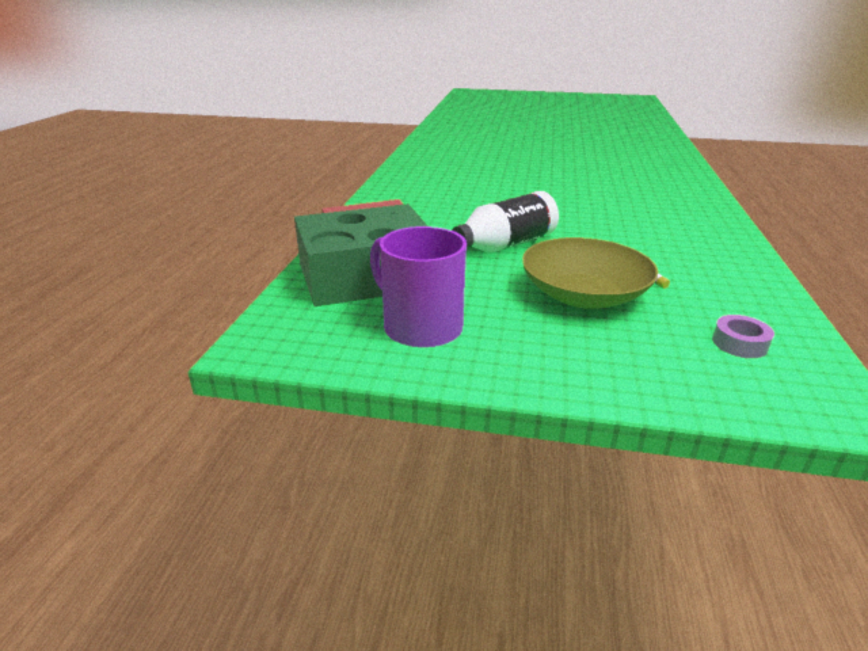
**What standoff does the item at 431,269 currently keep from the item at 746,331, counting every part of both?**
24.7 centimetres

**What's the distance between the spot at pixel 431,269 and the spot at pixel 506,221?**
23.4 centimetres

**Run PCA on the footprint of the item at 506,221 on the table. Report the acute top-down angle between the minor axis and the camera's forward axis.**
36 degrees

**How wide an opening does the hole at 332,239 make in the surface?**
4.8 centimetres

